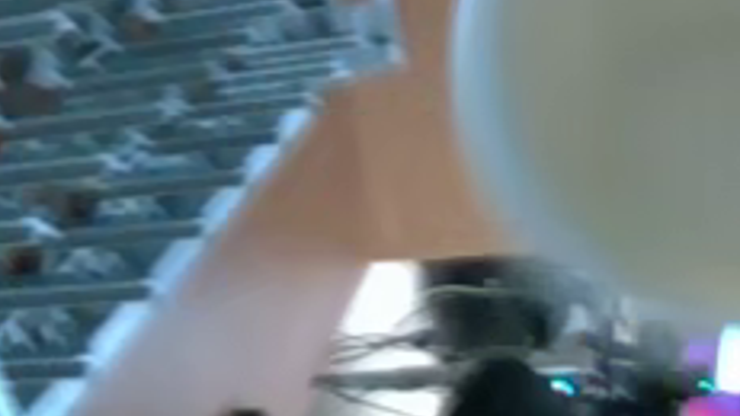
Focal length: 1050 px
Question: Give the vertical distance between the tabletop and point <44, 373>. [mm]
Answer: It's 74 mm up.

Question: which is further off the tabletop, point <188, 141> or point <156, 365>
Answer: It's point <188, 141>.

